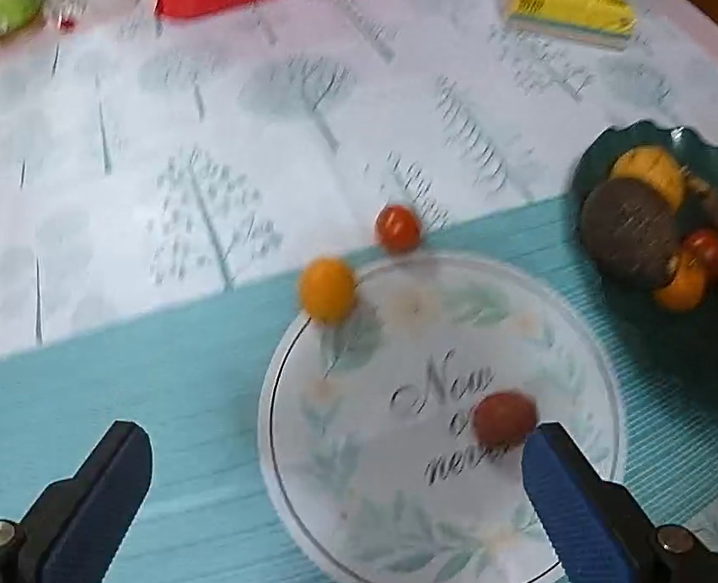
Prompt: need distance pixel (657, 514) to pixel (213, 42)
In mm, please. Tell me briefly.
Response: Taking depth into account, pixel (657, 514) and pixel (213, 42) are 503 millimeters apart.

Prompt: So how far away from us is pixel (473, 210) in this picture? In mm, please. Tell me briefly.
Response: From the lens, pixel (473, 210) is about 333 millimeters away.

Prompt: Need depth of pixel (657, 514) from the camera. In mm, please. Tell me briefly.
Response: Relative to the camera, pixel (657, 514) sits at a depth of 233 millimeters.

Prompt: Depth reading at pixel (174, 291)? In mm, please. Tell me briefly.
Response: The z-distance from the camera to pixel (174, 291) is 296 millimeters.

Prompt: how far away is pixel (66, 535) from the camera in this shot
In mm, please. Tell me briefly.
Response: From the viewpoint of this photo, pixel (66, 535) is 69 millimeters away.

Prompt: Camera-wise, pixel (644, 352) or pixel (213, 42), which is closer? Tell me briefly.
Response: Between pixel (213, 42) and pixel (644, 352), the nearer to the camera turns out to be pixel (644, 352).

